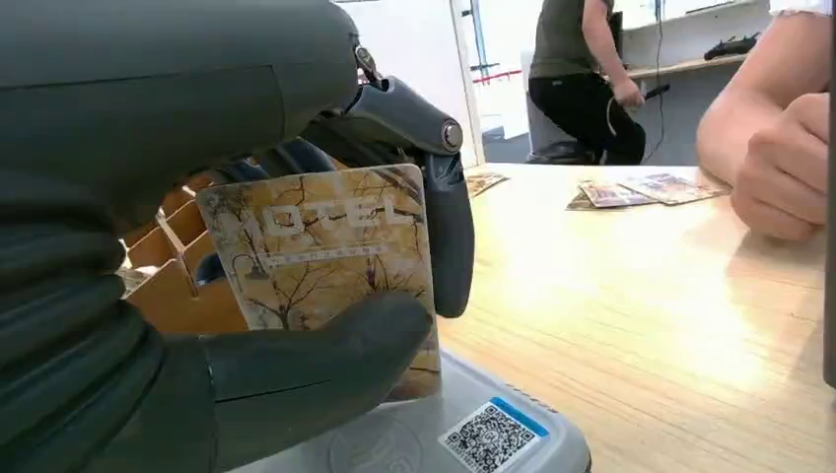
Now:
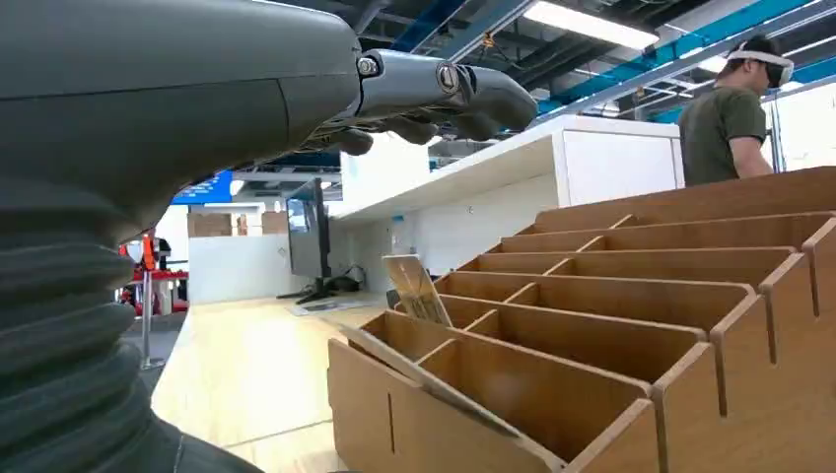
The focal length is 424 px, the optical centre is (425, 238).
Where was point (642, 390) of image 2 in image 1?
[185, 249]
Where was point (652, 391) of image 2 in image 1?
[182, 250]
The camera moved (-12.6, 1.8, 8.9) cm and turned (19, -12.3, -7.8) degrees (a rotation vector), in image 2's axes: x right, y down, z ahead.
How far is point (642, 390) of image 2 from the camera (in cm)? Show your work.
In image 1: (185, 249)
Lens distortion: small
With the camera's turn undone = (185, 249) rotated by (-19, 12.3, 7.8) degrees = (277, 362)
Shift in x = 277 - 642 = -365 px
Pixels from centre = 277 - 425 = -148 px
Depth = (focal length * move right - pixels from centre * move ahead) / shift = (424 * (-12.6) - (-148) * 8.9) / (-365) = (-5342.4 - (-1317.2)) / (-365) = -4025.2 / (-365) = 11.0 cm
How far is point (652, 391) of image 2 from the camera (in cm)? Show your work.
In image 1: (182, 250)
Lens distortion: small
With the camera's turn undone = (182, 250) rotated by (-19, 12.3, 7.8) degrees = (274, 362)
Shift in x = 274 - 652 = -378 px
Pixels from centre = 274 - 425 = -151 px
Depth = (focal length * move right - pixels from centre * move ahead) / shift = (424 * (-12.6) - (-151) * 8.9) / (-378) = (-5342.4 - (-1343.9)) / (-378) = -3998.5 / (-378) = 10.6 cm
